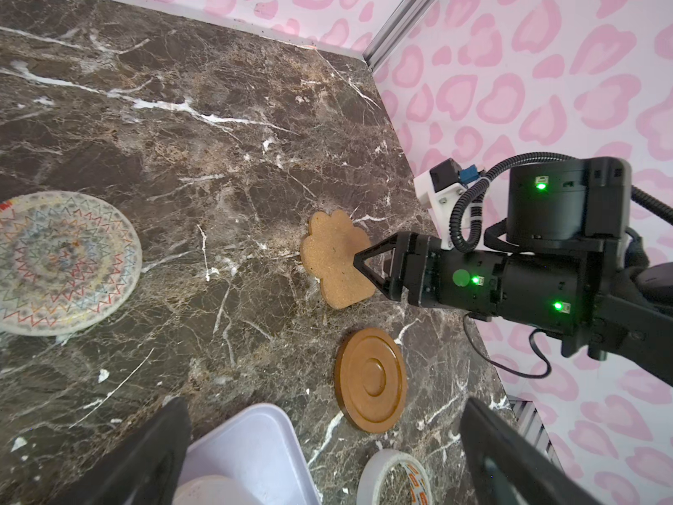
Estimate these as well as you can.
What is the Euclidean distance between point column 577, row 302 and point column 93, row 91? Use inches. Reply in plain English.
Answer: Point column 93, row 91 lies at a distance from point column 577, row 302 of about 17.3 in.
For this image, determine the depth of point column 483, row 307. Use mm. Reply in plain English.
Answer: In this image, the depth of point column 483, row 307 is roughly 256 mm.
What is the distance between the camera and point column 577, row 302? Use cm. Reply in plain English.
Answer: Point column 577, row 302 is at a depth of 20.8 cm.
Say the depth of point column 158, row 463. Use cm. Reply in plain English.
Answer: Along the camera's viewing axis, point column 158, row 463 is 7.5 cm out.
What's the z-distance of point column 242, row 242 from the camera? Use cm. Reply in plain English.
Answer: Measured from the camera, point column 242, row 242 is 30.1 cm away.
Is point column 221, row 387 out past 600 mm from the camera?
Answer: Nope
